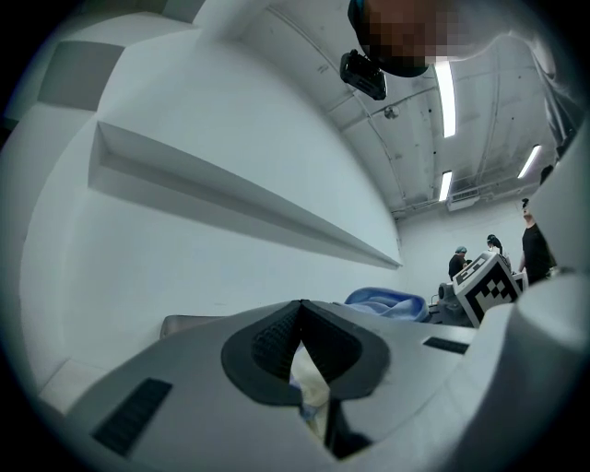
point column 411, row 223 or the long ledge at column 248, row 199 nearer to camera The long ledge at column 248, row 199
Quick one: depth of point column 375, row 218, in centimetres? 175.5 cm
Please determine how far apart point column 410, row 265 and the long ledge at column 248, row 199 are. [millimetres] 4653 mm
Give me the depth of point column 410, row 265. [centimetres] 337.0 cm
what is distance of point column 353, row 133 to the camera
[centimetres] 166.8 cm
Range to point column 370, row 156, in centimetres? 202.1 cm
